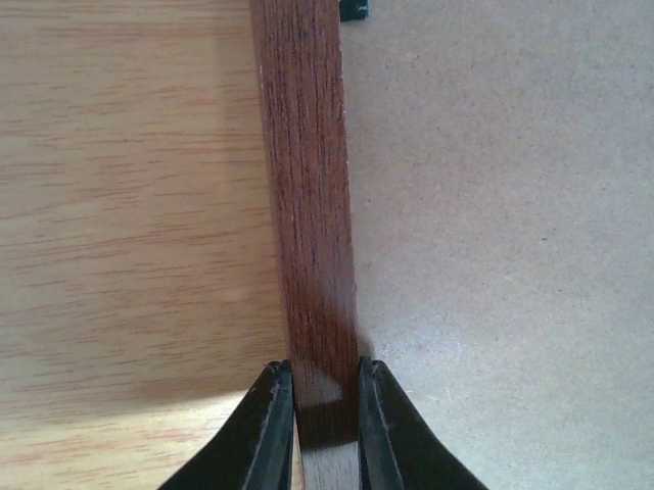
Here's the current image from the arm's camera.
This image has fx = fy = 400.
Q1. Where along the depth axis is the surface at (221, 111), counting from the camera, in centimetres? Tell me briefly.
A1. The range from the camera to the surface at (221, 111) is 8.4 centimetres.

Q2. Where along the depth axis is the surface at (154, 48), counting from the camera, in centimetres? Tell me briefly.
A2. The range from the camera to the surface at (154, 48) is 7.9 centimetres.

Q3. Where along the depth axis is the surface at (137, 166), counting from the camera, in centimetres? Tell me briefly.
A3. The range from the camera to the surface at (137, 166) is 8.4 centimetres.

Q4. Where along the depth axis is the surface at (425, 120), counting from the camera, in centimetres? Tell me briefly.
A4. The range from the camera to the surface at (425, 120) is 8.9 centimetres.

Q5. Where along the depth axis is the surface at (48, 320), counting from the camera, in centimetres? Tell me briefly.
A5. The range from the camera to the surface at (48, 320) is 8.8 centimetres.

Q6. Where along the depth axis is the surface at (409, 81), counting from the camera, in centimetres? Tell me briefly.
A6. The range from the camera to the surface at (409, 81) is 8.7 centimetres.

